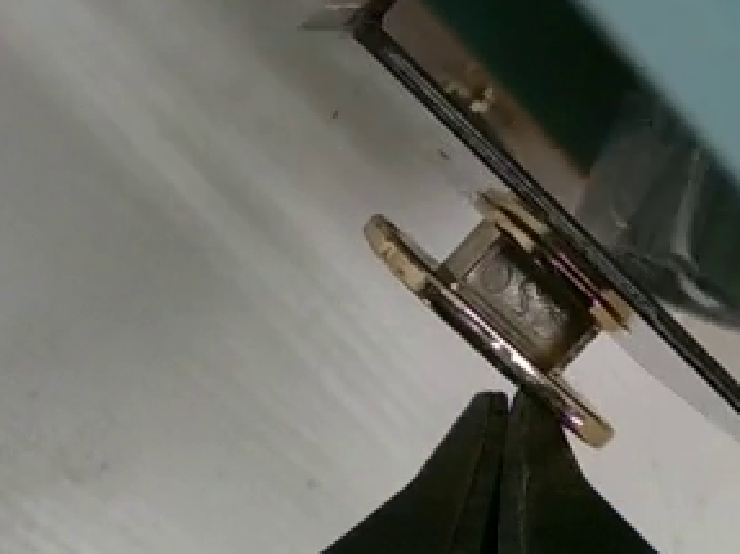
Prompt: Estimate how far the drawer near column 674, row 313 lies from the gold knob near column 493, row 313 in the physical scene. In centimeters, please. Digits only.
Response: 2.4

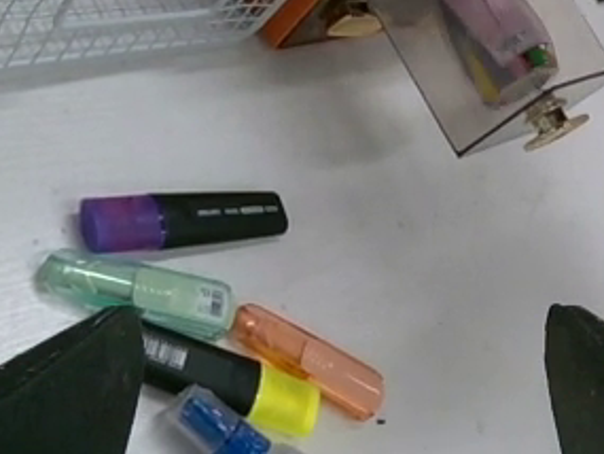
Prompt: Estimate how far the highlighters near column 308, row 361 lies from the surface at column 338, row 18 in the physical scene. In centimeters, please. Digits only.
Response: 20.6

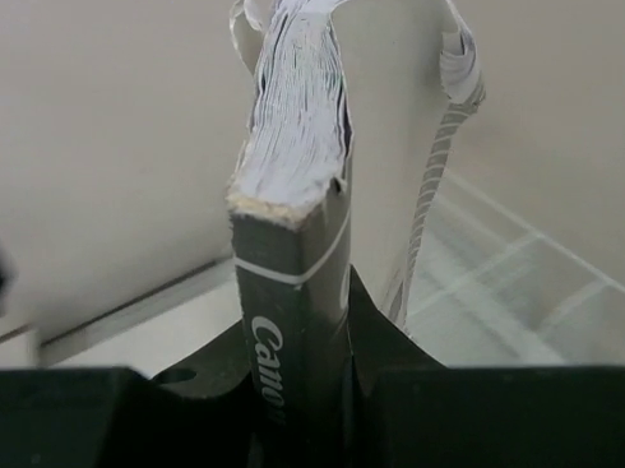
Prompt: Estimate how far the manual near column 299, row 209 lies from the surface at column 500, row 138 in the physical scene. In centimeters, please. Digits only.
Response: 63.6

